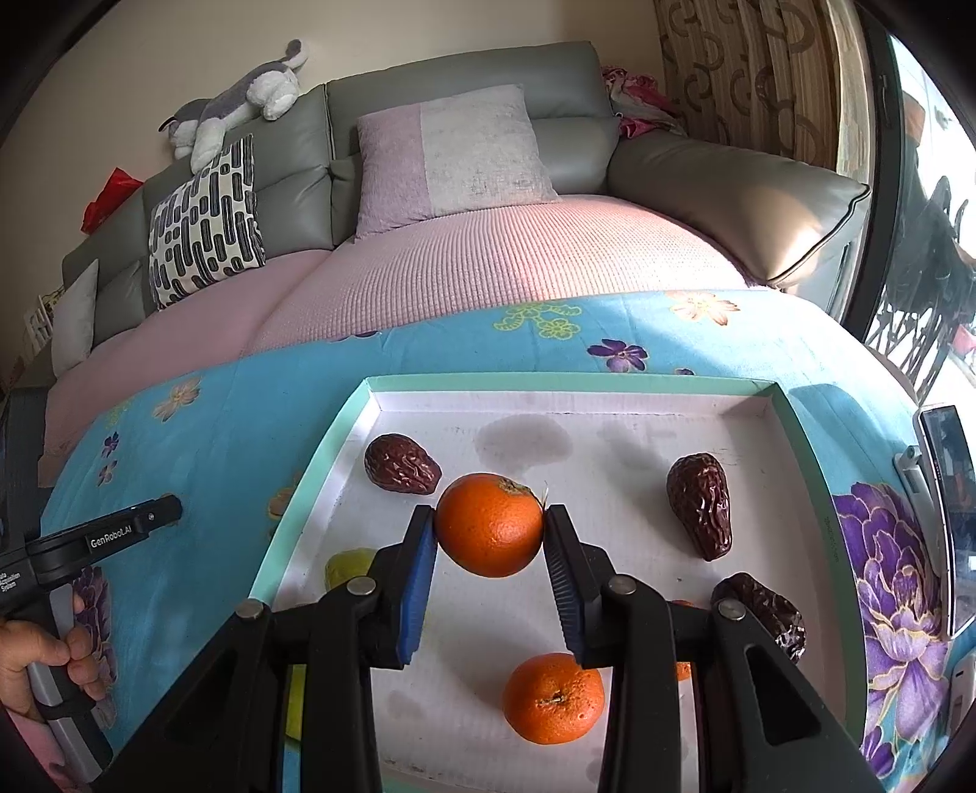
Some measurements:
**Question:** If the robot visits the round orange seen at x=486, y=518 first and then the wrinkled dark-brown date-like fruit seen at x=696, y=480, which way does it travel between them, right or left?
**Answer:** right

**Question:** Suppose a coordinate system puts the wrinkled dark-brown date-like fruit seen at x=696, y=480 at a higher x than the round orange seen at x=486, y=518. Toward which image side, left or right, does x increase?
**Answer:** right

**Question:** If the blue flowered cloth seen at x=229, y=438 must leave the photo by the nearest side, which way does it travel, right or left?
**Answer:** left

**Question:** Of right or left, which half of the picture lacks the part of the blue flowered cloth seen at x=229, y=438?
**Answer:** right

